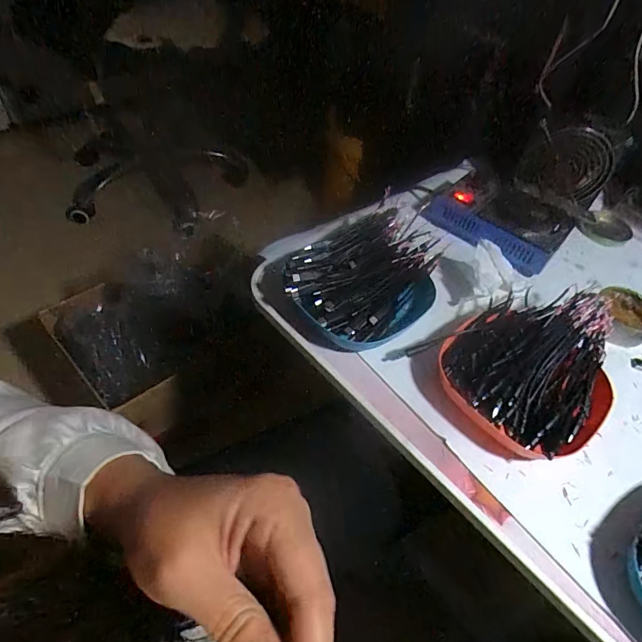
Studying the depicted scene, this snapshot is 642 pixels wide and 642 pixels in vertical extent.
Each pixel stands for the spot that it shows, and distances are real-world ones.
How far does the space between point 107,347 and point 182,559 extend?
2.070ft

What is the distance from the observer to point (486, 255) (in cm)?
47.6

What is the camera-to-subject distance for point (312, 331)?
420mm

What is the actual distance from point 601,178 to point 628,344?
243 millimetres

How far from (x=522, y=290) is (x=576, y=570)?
0.277m

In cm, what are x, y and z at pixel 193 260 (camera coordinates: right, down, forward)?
(-26.5, -12.6, 92.0)

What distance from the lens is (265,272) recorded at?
46.6 centimetres

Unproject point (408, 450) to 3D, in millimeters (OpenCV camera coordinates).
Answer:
(73, 108, 371)

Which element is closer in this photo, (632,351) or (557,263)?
(632,351)

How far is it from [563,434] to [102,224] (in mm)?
1207

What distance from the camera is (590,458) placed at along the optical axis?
0.377m

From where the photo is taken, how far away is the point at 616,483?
36.7 cm

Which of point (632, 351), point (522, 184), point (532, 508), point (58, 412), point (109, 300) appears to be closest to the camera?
point (58, 412)

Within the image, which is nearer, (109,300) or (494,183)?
(494,183)

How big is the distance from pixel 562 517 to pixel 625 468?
0.081 meters

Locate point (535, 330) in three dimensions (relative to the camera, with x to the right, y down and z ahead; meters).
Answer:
(0.197, 0.008, 0.407)

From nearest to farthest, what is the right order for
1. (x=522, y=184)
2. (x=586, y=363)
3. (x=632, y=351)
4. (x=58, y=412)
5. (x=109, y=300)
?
1. (x=58, y=412)
2. (x=586, y=363)
3. (x=632, y=351)
4. (x=522, y=184)
5. (x=109, y=300)

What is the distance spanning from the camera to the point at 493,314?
1.435 ft

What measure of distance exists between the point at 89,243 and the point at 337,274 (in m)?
1.010

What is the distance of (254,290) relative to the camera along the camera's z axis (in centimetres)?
46.8

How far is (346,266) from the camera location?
1.449 feet

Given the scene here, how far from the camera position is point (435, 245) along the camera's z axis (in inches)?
18.90

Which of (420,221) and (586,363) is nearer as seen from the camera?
(586,363)
